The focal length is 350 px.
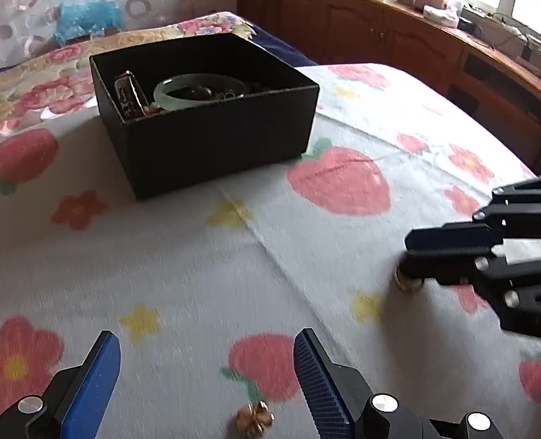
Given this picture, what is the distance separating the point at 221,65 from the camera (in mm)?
283

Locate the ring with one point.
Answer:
(407, 284)

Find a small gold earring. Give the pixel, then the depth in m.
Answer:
(254,419), 0.119 m

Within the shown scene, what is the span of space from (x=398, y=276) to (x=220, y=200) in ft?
0.373

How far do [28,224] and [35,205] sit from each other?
0.055 ft

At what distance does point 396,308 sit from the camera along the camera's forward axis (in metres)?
0.172

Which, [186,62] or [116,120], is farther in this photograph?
[186,62]

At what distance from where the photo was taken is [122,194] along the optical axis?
0.656 feet

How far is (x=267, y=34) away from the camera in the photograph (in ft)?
4.112

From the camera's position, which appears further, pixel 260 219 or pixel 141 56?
pixel 141 56

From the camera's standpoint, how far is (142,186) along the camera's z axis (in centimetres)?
18.9

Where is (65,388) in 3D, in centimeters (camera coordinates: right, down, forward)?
(-5.3, 4.5, 7.1)

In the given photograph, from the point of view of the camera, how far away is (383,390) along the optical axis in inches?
5.50

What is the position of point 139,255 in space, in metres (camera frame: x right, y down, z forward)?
(-0.068, 0.018, 0.171)

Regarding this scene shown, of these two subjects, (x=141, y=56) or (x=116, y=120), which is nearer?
(x=116, y=120)

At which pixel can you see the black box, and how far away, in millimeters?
(208, 137), 192 millimeters

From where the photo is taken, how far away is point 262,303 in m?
0.163

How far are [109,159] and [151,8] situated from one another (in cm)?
196.6

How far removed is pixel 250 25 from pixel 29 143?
1274mm

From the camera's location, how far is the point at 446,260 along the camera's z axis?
16.2 centimetres

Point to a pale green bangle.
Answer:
[192,92]
